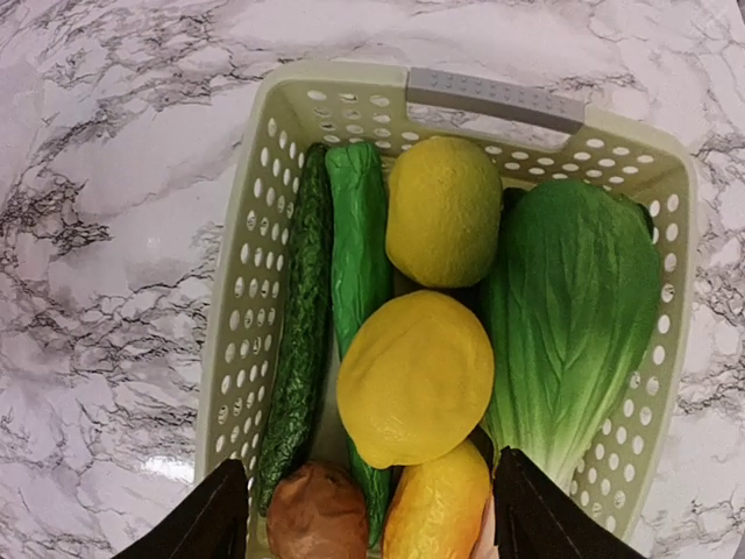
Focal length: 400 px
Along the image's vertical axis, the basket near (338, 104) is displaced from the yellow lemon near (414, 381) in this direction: up.
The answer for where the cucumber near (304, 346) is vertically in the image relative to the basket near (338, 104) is down.
